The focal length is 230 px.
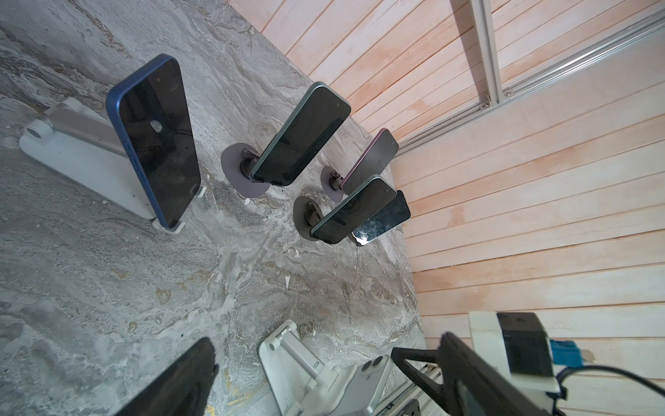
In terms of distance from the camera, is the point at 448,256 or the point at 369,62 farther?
the point at 448,256

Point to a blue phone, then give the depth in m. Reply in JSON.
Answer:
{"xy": [154, 144], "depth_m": 0.186}

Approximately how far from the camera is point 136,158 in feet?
0.562

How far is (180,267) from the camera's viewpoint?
26.2cm

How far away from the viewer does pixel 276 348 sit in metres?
0.301

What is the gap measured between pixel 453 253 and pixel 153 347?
2.667ft

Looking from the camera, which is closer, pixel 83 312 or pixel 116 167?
pixel 83 312

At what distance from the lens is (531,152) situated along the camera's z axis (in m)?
0.694

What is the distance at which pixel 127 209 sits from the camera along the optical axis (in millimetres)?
233

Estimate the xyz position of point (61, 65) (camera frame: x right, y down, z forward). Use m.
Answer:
(-0.261, -0.139, 0.230)

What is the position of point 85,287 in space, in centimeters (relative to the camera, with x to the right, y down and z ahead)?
(-20.8, 5.8, 20.2)

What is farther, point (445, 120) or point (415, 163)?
point (415, 163)

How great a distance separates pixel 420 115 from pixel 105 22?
80.7cm

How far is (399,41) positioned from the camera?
57.5 centimetres

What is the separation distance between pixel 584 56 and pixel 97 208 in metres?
1.072

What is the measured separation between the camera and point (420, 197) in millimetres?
885

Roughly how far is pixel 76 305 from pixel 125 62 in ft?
0.835

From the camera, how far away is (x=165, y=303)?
0.793 feet
